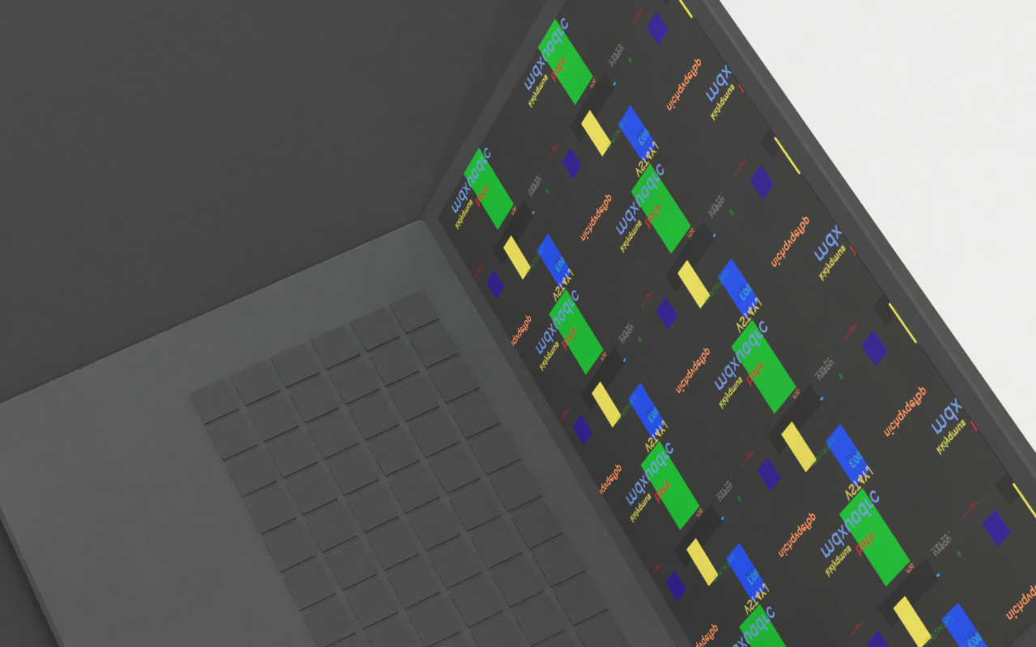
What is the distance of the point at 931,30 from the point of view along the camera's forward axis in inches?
73.85

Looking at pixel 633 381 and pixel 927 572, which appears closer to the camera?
pixel 927 572

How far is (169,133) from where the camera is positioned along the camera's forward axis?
1.079 m

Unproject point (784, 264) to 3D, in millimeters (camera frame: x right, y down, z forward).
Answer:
(98, -22, 864)

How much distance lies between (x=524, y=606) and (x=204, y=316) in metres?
0.193

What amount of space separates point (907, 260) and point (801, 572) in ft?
3.025

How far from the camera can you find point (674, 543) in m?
0.937

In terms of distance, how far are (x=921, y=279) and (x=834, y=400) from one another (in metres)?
0.932

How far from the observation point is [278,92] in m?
1.090

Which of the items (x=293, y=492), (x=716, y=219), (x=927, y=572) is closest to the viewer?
(x=927, y=572)

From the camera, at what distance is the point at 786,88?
184.8 centimetres

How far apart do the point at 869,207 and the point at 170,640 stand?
3.170 ft

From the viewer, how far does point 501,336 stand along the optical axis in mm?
1010

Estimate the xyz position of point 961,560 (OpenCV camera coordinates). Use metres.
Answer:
(0.154, 0.082, 0.815)

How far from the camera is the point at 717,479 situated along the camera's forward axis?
911 mm

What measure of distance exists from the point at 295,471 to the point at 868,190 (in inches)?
35.88

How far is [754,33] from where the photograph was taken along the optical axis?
187.3 centimetres

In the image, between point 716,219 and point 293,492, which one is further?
point 293,492

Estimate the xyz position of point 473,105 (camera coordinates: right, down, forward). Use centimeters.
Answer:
(-2.0, -10.1, 108.8)

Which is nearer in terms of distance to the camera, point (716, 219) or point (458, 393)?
point (716, 219)

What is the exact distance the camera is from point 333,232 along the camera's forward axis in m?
1.054

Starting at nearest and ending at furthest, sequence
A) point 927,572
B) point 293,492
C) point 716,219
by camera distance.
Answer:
1. point 927,572
2. point 716,219
3. point 293,492

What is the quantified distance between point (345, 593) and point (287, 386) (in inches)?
3.87
